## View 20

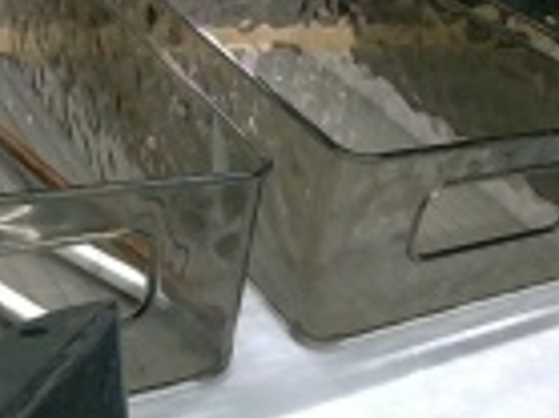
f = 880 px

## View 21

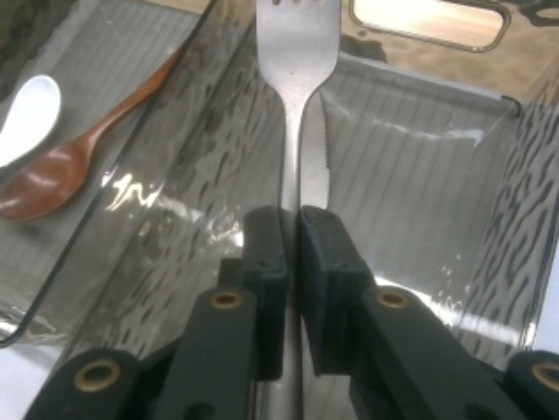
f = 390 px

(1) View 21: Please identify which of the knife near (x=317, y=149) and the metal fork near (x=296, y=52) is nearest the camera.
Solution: The metal fork
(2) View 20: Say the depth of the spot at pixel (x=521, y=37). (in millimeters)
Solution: 399 millimeters
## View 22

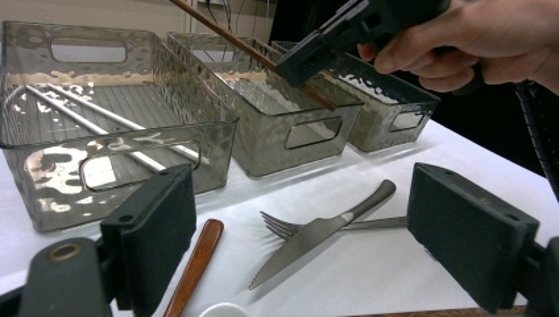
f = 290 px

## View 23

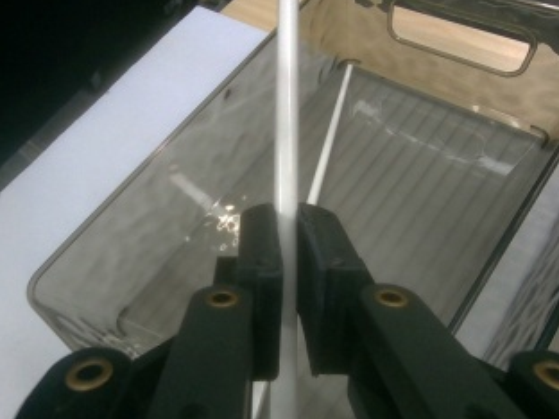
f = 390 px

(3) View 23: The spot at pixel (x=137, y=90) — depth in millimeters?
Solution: 329 millimeters
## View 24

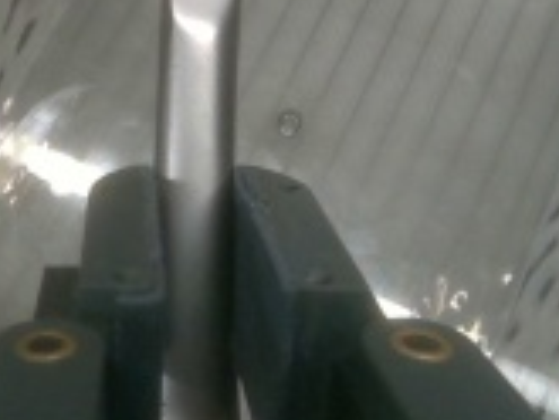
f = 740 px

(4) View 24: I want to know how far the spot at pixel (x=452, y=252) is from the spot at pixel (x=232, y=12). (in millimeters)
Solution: 137 millimeters
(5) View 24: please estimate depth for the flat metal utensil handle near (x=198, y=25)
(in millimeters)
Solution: 94 millimeters
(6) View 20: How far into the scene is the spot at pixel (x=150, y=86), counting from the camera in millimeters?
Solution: 312 millimeters
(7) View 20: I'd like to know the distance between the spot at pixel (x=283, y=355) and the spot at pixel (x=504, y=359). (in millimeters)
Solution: 84 millimeters
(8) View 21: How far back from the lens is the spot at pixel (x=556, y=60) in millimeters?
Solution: 221 millimeters
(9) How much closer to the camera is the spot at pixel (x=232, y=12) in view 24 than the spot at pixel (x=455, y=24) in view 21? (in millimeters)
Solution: 134 millimeters
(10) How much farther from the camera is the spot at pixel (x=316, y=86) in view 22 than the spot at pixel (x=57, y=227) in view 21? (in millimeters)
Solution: 165 millimeters
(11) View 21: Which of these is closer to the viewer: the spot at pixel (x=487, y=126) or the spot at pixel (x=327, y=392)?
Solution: The spot at pixel (x=327, y=392)
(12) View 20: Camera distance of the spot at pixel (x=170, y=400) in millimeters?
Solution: 271 millimeters
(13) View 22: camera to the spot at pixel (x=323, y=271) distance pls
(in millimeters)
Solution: 230 millimeters
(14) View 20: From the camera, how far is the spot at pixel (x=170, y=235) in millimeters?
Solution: 241 millimeters
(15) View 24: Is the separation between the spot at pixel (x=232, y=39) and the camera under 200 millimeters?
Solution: Yes
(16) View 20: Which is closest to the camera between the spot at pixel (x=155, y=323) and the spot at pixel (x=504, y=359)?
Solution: The spot at pixel (x=155, y=323)
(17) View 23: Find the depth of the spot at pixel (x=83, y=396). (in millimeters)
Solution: 49 millimeters
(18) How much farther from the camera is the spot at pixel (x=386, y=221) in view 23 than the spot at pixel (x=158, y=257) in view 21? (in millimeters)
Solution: 52 millimeters
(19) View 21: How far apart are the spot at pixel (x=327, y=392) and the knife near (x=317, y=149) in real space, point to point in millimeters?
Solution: 142 millimeters
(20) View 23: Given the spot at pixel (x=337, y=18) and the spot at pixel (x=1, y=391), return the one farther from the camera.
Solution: The spot at pixel (x=337, y=18)
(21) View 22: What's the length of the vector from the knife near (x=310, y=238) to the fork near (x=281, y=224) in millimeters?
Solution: 29 millimeters
